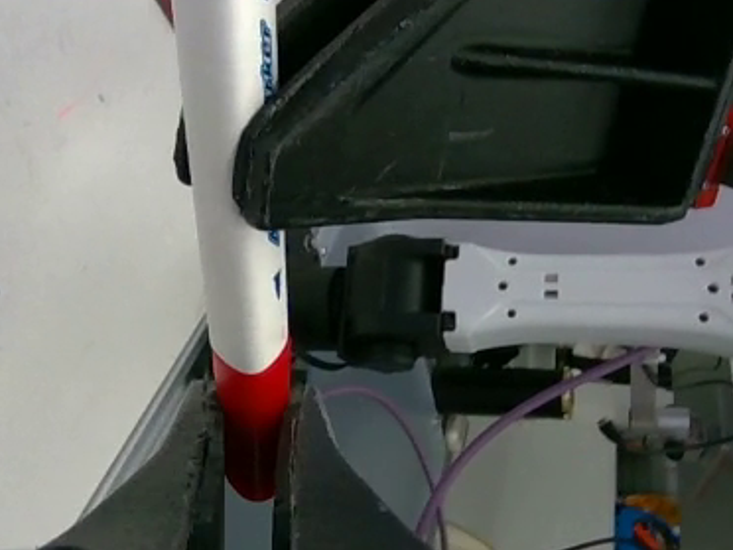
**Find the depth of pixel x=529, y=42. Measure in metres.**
About 0.113 metres.

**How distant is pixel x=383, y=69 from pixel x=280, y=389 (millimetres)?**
About 53 millimetres.

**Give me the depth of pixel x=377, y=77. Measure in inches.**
About 4.0 inches.

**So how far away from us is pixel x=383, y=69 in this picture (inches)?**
About 4.0 inches.

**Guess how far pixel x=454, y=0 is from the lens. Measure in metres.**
About 0.101 metres.

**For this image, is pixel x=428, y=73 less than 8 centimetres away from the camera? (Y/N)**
N.

